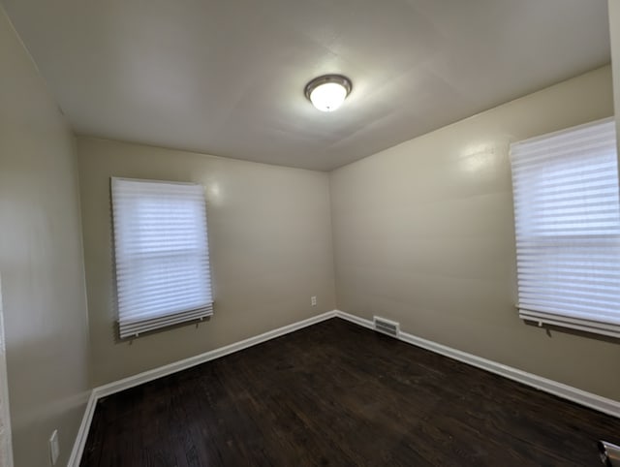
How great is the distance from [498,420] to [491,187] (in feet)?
6.11

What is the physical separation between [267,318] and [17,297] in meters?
2.49

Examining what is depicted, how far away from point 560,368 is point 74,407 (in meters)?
3.59

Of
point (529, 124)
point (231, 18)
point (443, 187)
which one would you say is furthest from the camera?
point (443, 187)

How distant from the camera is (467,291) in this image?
2385 millimetres

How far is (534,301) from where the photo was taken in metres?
1.95

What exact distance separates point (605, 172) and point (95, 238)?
4.12 metres

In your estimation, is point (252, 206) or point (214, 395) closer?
point (214, 395)

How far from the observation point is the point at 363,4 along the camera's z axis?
1.11m

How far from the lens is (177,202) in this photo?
8.48ft

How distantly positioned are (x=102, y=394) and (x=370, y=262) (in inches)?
126

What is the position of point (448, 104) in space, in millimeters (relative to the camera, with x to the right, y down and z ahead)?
(1191, -1116, 2045)

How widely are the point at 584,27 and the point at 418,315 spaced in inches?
102

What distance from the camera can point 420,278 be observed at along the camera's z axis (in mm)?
2777

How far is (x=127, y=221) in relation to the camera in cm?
233

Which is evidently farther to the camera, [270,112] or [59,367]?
[270,112]

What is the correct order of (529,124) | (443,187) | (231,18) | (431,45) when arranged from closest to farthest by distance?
(231,18), (431,45), (529,124), (443,187)

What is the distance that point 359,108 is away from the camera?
80.0 inches

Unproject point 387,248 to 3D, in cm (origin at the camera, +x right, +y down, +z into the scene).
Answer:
(102, 20, 313)

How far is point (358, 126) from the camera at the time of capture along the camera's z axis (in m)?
2.38

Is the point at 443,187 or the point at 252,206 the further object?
the point at 252,206

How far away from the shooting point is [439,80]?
173 cm

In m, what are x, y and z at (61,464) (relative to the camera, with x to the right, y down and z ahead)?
(-1.40, 1.31, 1.34)
